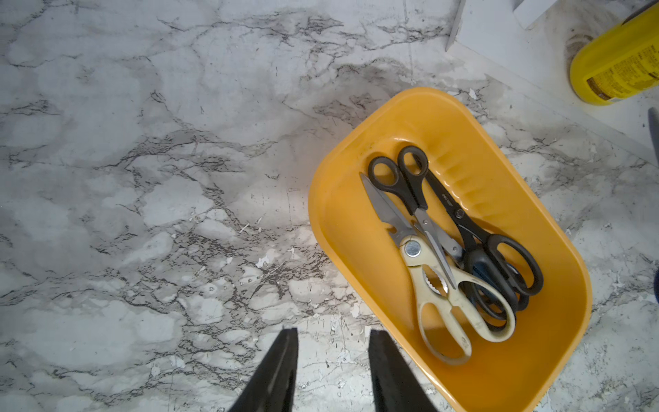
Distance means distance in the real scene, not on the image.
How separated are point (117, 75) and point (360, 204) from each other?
25.3 cm

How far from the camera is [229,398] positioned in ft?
0.665

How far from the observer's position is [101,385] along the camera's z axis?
0.188 meters

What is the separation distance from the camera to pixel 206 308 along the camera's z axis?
20.6 cm

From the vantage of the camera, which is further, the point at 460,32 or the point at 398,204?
the point at 460,32

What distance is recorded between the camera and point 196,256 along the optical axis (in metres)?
0.209

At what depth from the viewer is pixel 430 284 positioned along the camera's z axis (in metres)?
0.222

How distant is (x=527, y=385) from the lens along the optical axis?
0.597 ft

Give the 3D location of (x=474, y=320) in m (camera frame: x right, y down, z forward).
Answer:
(0.129, 0.094, 0.211)

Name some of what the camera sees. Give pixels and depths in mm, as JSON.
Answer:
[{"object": "black-handled pairs", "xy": [499, 264], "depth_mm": 214}, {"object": "cream-handled shears", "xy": [452, 296], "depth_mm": 214}]

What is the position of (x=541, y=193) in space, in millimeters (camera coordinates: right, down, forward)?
(249, -19, 276)

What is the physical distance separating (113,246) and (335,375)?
0.226m

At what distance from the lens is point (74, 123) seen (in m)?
0.203

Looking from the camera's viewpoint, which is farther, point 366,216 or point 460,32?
point 460,32

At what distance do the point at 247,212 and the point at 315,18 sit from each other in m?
0.208

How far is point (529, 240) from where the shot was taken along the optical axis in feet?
0.702

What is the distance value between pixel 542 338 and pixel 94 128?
434 mm

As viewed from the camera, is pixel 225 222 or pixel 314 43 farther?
pixel 314 43
